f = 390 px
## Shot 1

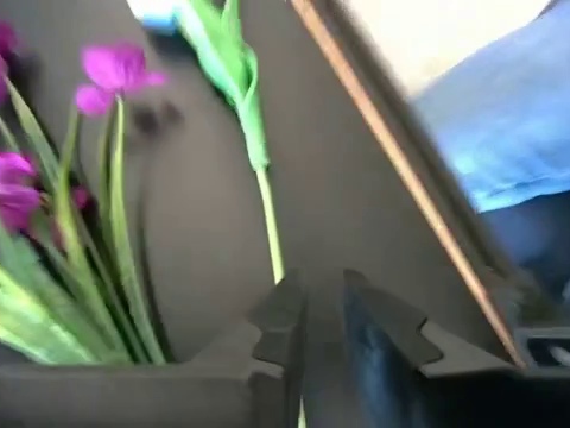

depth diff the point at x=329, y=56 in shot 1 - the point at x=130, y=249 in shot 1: 3.3 cm
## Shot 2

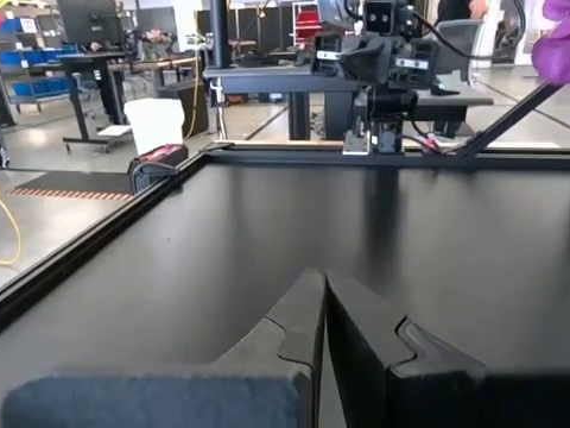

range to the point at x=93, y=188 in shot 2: 309.1 cm
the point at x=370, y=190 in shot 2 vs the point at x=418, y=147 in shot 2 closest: the point at x=370, y=190 in shot 2
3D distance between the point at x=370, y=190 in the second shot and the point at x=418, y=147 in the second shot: 20.1 cm
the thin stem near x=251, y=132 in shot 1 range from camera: 18.2 cm
